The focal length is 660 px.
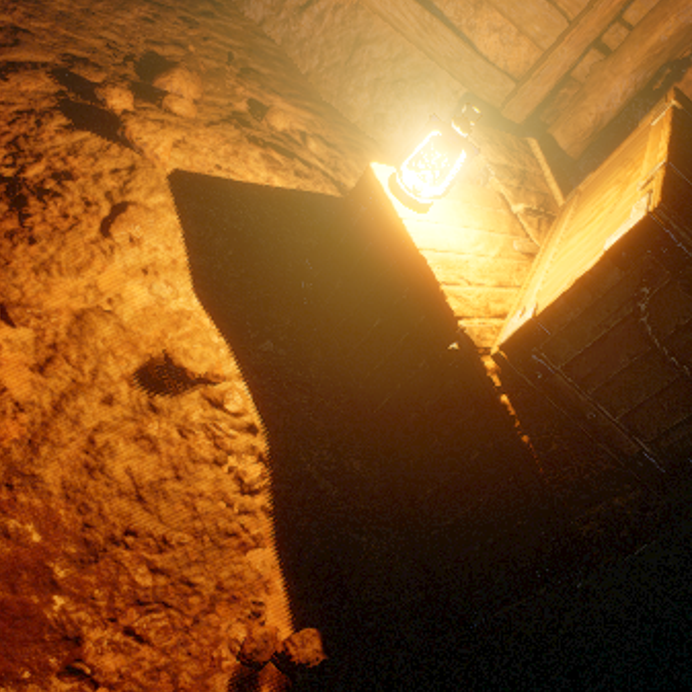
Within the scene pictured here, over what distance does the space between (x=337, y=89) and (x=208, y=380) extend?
3.25 m

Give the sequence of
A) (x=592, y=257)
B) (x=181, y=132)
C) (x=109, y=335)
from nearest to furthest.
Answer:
(x=592, y=257)
(x=109, y=335)
(x=181, y=132)

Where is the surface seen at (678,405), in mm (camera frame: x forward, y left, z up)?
(2454, -1320, -236)

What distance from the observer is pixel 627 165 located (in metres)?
3.31

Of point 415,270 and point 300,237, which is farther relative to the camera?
point 300,237

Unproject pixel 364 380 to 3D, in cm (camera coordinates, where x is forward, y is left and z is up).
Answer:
(326, -11, -18)

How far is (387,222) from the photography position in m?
3.07

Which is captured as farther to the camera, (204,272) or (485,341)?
(204,272)

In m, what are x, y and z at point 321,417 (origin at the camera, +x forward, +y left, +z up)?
(3.12, 0.10, -0.35)

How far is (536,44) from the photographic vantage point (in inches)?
185

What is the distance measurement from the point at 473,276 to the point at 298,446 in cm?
111

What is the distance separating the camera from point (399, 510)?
3.06m

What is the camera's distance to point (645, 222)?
2146 millimetres

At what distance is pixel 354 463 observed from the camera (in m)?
3.07

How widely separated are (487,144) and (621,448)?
219cm

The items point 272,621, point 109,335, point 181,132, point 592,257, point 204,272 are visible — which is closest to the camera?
point 592,257

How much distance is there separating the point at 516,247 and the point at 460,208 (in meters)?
0.36

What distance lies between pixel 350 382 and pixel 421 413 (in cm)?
49

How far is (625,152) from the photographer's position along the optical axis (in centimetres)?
366

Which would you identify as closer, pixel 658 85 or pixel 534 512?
pixel 534 512

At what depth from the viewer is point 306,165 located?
14.6ft

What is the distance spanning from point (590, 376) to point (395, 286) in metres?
0.99

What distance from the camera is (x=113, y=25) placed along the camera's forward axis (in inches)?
181
